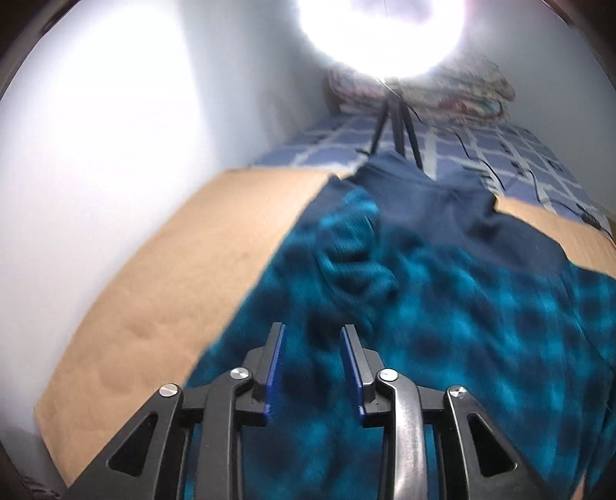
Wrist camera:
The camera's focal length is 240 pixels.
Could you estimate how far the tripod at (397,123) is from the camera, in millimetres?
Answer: 338
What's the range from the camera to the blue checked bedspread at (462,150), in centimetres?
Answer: 46.9
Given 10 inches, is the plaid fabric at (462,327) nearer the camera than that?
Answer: yes
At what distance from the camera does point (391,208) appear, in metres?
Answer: 0.274
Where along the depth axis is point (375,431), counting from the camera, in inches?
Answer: 5.1
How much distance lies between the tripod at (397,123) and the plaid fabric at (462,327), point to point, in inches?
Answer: 13.5
